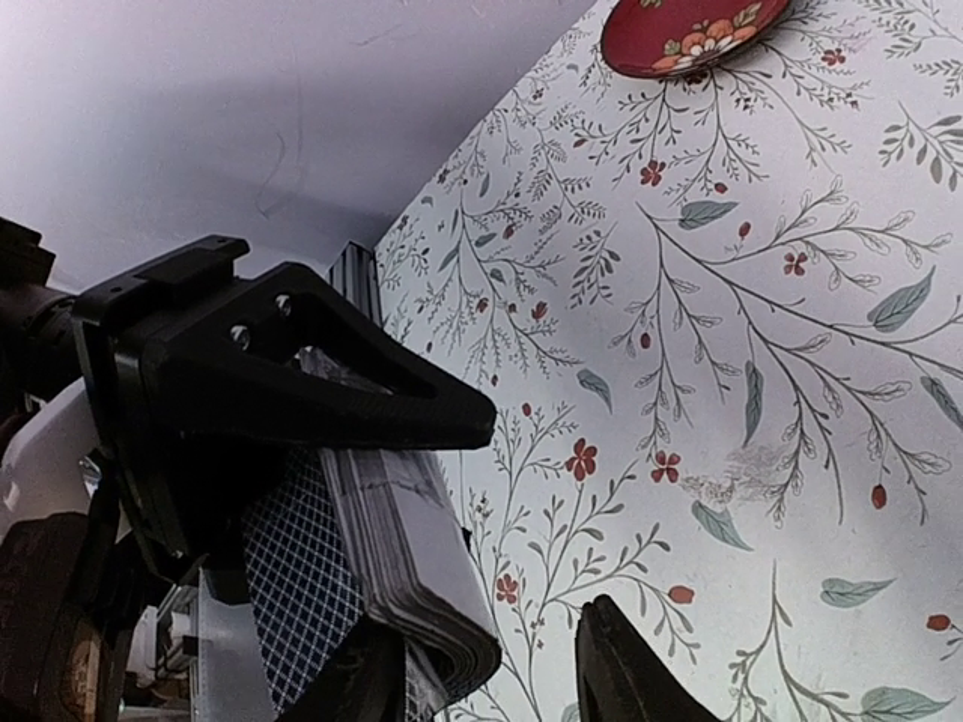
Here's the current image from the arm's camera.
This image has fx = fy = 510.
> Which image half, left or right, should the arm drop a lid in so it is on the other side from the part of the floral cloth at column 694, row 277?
Left
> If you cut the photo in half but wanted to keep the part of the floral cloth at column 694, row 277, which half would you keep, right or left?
Right
